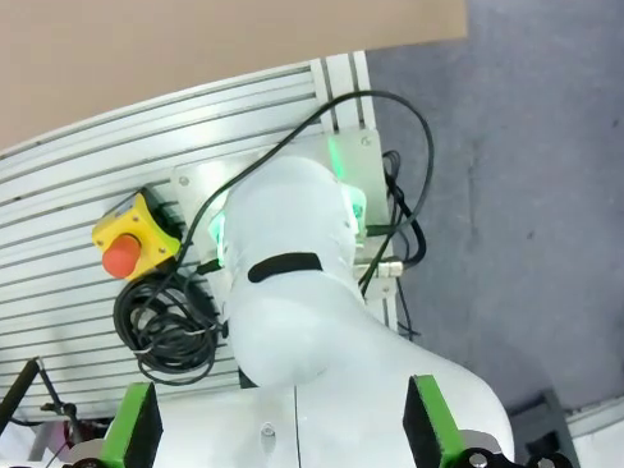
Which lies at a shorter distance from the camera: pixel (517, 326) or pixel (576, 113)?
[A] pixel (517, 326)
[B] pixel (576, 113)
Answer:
B
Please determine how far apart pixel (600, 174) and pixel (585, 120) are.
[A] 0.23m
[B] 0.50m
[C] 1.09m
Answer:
A
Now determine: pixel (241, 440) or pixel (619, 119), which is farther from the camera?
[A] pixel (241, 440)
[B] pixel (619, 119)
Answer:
B
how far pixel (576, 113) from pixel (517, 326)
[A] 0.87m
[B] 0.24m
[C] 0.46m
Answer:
A
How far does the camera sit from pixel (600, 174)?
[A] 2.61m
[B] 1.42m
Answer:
B
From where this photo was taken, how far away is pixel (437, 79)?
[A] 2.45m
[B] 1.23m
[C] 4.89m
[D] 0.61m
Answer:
B
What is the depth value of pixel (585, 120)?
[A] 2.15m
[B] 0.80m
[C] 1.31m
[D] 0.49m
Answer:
C
